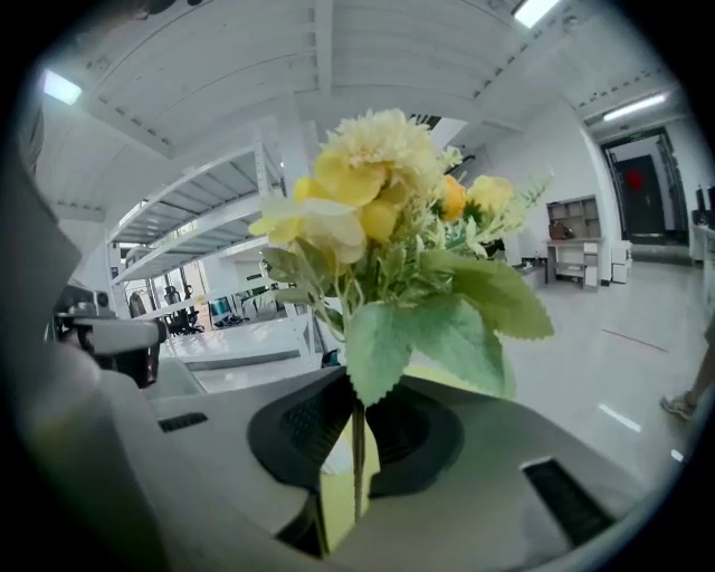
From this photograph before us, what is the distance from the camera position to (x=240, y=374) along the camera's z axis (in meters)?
1.397

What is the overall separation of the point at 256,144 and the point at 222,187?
0.569m

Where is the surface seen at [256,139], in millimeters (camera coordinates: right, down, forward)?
(-651, -902, 775)

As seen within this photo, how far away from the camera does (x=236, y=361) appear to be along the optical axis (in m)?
1.571

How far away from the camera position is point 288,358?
5.236 ft

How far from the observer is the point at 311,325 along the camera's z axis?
1.301 m

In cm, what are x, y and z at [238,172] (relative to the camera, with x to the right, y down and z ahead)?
(-90.4, -81.5, 97.0)

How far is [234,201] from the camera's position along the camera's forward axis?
1341 millimetres

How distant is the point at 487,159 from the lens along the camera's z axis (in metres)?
2.524

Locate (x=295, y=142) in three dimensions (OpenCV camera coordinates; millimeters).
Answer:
(-570, -1248, 1205)

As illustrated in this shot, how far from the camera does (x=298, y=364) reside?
145.3 cm

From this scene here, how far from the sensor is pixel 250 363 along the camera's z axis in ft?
5.165

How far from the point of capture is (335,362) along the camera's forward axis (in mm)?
1349
